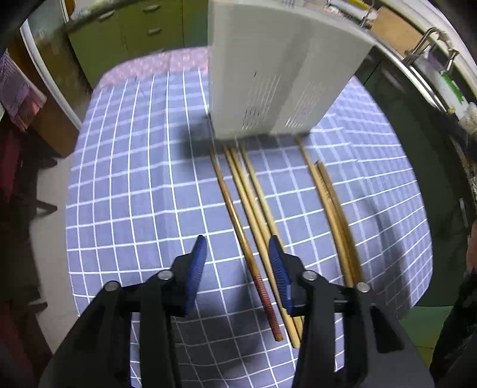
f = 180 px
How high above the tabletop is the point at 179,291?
3.8 in.
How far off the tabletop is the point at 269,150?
0.0 in.
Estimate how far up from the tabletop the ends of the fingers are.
1.9 in.
